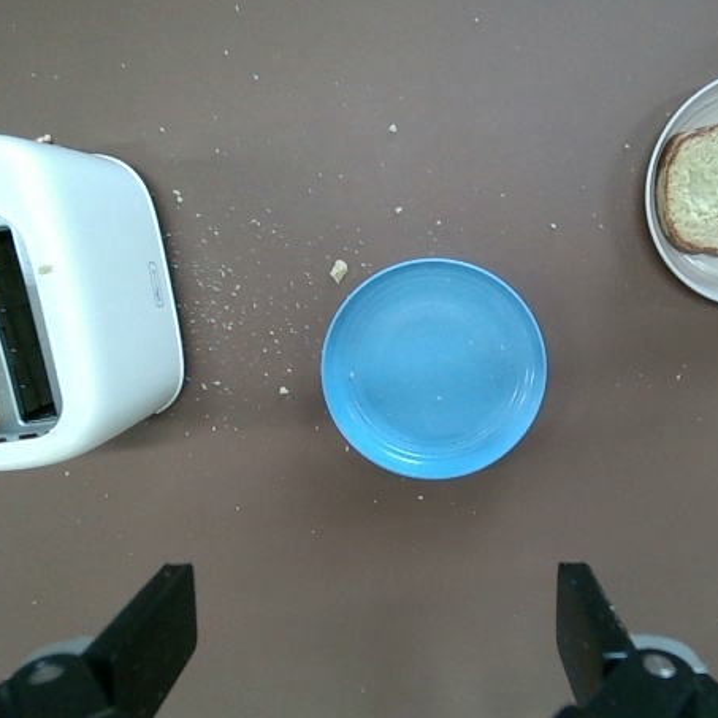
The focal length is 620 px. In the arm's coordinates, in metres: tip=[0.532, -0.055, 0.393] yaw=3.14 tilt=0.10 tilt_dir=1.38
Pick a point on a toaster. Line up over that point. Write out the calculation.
Toaster: pixel (48, 227)
Going straight down, the gripper lands at: (414, 330)
Offset right in the image ~ -0.227 m
Offset up in the image ~ 0.097 m
Image right, in the arm's axes = (cos(yaw), sin(yaw)) = (cos(3.14), sin(3.14)) = (-1.000, 0.002)
Image up, in the arm's axes = (-sin(yaw), cos(yaw)) = (-0.002, -1.000)
Move = offset right * image right + offset up * image up = -0.227 * (-1.000, 0.002) + 0.097 * (-0.002, -1.000) = (0.227, -0.097) m
Target = tip + move = (0.532, -0.055) + (0.227, -0.097) = (0.759, -0.152) m
Distance to move = sqrt(0.227**2 + (-0.097)**2) = 0.247 m
Lined up already (within 0.02 m)? 0.247 >= 0.02, so no
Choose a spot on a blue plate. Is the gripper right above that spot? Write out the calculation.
Blue plate: pixel (435, 352)
Going straight down, the gripper lands at: (414, 330)
Offset right in the image ~ 0.018 m
Offset up in the image ~ -0.021 m
Image right, in the arm's axes = (cos(yaw), sin(yaw)) = (cos(3.14), sin(3.14)) = (-1.000, 0.002)
Image up, in the arm's axes = (-sin(yaw), cos(yaw)) = (-0.002, -1.000)
Move = offset right * image right + offset up * image up = 0.018 * (-1.000, 0.002) + (-0.021) * (-0.002, -1.000) = (-0.018, 0.021) m
Target = tip + move = (0.532, -0.055) + (-0.018, 0.021) = (0.514, -0.034) m
Distance to move = sqrt((-0.018)**2 + 0.021**2) = 0.028 m
Lined up (within 0.02 m)? 0.028 >= 0.02, so no
